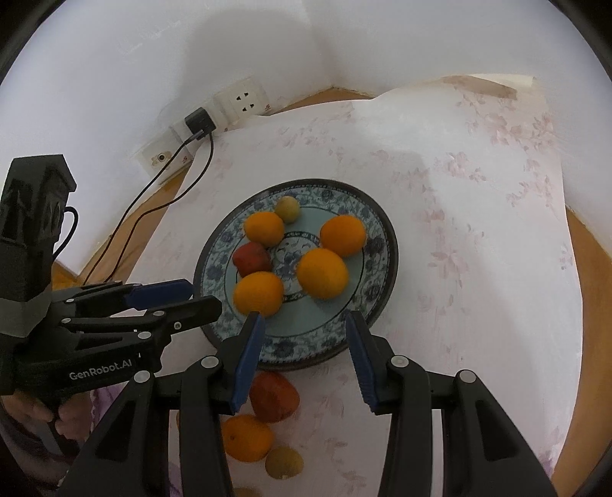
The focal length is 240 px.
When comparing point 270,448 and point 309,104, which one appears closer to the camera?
point 270,448

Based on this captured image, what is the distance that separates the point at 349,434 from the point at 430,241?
0.516 ft

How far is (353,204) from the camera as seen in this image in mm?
201

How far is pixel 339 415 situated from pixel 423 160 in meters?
0.26

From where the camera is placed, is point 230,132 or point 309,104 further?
point 309,104

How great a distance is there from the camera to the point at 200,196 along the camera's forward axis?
309 millimetres

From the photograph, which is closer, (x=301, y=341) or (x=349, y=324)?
(x=349, y=324)

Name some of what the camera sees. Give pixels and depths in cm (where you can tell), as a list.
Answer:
- small yellow-green fruit (287,208): 20.7 cm
- yellow fruit (284,463)
- black charger (199,119): 29.2 cm
- blue patterned plate (376,245): 17.5 cm
- red apple (251,258): 17.6 cm
- white floral cloth (458,229): 17.0 cm

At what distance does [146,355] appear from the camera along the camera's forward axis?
3.23 inches

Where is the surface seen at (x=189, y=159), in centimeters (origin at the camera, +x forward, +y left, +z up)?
(38.2, 22.5, 18.5)

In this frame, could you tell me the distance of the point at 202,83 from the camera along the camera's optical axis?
0.989 ft

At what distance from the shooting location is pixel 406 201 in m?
0.20

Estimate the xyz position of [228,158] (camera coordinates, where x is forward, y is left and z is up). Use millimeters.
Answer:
(323, 120, 149)

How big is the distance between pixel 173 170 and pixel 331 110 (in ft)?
1.01

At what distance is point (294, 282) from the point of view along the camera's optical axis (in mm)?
186

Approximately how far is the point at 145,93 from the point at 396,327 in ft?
1.59

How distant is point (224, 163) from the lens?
324mm

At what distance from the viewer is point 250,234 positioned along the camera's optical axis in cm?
19.7
